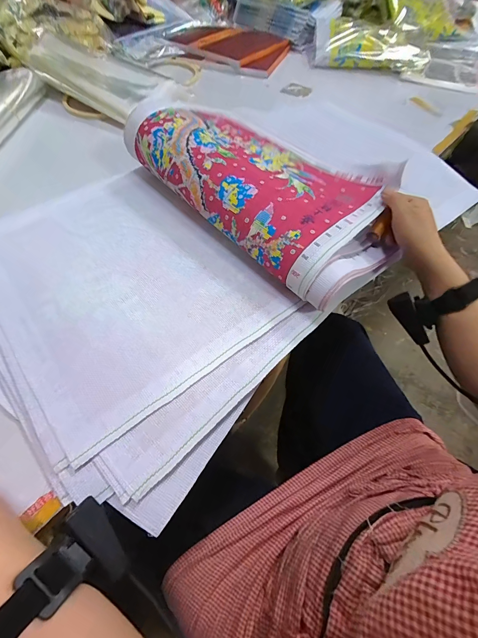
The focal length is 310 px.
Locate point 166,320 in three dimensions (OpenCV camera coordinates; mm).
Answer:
(-93, 2, 395)

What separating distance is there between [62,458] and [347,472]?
35.8cm

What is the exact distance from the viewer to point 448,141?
80.1 cm

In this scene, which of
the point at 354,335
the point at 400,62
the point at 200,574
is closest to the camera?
the point at 200,574

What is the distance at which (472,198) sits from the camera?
589 millimetres

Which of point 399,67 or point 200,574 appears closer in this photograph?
point 200,574

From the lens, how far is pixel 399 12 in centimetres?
86.2

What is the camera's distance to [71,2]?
2.167 feet

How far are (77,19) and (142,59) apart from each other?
155 millimetres

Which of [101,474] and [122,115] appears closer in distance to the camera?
[101,474]

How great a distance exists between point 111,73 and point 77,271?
0.529 metres

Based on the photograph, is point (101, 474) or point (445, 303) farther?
point (445, 303)

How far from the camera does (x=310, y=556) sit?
323 mm

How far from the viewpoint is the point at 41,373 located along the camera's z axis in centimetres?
35.2

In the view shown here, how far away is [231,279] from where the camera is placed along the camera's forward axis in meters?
0.438

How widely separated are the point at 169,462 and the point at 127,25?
3.483 ft

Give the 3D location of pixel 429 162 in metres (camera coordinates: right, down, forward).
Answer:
(0.362, -0.297, 0.581)

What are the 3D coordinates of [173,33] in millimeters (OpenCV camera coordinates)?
(-180, -789, 846)

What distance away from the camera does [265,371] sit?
0.369 m

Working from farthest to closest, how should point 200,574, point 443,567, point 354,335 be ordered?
point 354,335 > point 200,574 > point 443,567

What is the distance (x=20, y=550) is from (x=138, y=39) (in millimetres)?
1089

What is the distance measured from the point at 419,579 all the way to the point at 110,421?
286mm

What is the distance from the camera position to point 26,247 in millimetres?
458
